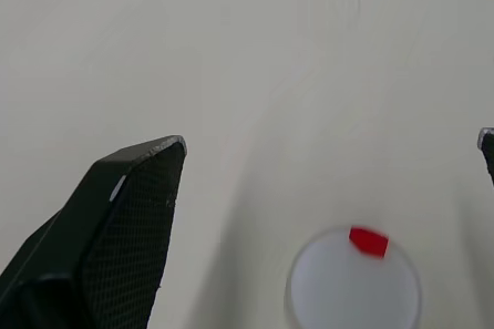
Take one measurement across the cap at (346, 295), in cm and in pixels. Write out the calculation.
Physical span ≈ 3.7 cm
Opposite edges: (286, 295), (421, 295)
Apparent span = 421 - 286 = 135 px
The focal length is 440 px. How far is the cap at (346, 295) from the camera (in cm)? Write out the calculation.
Distance from the camera = focal length * physical span / apparent span = 440 * 3.7 / 135 = 12.1 cm
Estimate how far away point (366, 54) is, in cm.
20.6
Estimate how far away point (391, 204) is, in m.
0.149
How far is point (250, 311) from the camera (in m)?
0.124
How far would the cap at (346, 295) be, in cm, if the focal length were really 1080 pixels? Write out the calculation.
Distance from the camera = focal length * physical span / apparent span = 1080 * 3.7 / 135 = 29.6 cm
